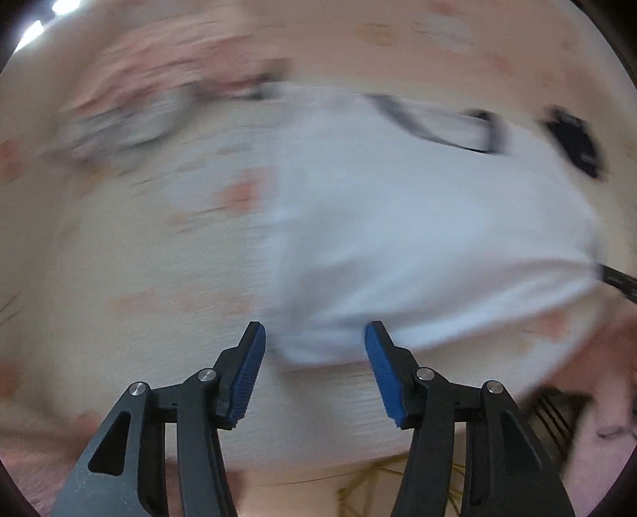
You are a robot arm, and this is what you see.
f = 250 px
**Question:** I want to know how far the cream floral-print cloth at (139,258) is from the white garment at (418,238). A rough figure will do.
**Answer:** 19 centimeters

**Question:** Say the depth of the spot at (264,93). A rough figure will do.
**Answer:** 21 centimeters

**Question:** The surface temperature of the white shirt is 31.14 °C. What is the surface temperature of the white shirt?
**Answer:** The white shirt's surface temperature is 31.14 °C.

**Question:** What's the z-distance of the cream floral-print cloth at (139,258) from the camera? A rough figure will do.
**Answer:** 14 centimeters

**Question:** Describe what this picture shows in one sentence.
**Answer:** A gripper with blue-padded fingers is held over a white shirt with a dark collar lying on a pale floral-patterned surface, with a crumpled pink and grey cloth nearby.

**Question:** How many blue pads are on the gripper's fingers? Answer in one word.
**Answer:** Two

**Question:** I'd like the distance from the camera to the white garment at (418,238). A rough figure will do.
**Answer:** 15 centimeters

